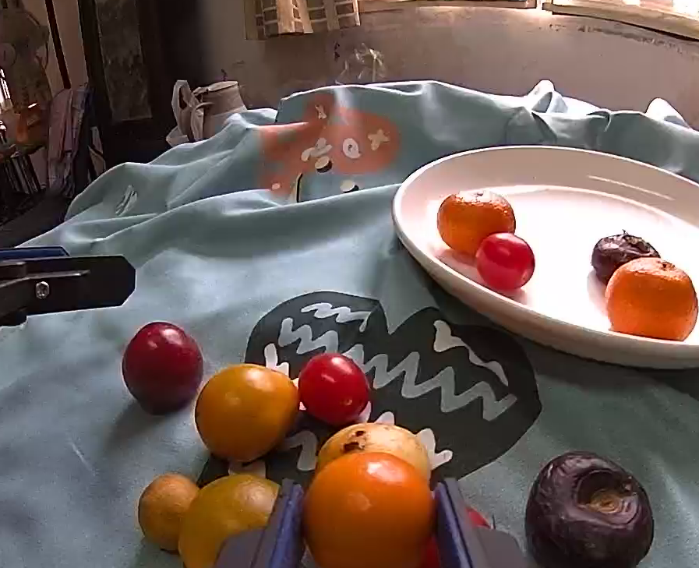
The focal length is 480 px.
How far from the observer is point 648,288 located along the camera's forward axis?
178 mm

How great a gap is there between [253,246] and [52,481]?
19.9cm

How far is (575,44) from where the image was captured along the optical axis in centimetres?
89.3

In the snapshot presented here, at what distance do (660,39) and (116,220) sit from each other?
1.047 metres

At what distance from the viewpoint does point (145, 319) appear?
10.40 inches

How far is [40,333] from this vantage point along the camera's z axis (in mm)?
280

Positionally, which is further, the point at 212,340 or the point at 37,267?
the point at 212,340

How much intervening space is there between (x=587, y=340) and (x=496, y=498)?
2.77 inches

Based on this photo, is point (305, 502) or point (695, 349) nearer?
point (305, 502)

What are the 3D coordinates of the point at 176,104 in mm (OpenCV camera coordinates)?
(-478, -519, 1217)

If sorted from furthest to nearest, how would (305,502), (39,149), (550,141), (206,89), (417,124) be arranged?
1. (39,149)
2. (206,89)
3. (417,124)
4. (550,141)
5. (305,502)

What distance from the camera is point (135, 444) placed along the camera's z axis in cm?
19.2

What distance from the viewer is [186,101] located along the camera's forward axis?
4.101 ft

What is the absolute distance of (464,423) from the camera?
6.83 inches

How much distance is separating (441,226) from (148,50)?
1.517 metres

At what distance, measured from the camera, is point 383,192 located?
13.64 inches

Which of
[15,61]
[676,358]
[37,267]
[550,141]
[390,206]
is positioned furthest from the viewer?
[15,61]

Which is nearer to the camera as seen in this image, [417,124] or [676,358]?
[676,358]

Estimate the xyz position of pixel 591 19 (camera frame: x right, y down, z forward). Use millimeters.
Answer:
(508, -609, 839)

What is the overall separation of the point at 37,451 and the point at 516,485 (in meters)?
0.223

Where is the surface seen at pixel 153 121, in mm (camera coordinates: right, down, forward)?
(-665, -582, 1490)

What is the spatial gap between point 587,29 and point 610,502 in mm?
1070

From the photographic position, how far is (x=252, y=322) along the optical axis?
0.816 feet
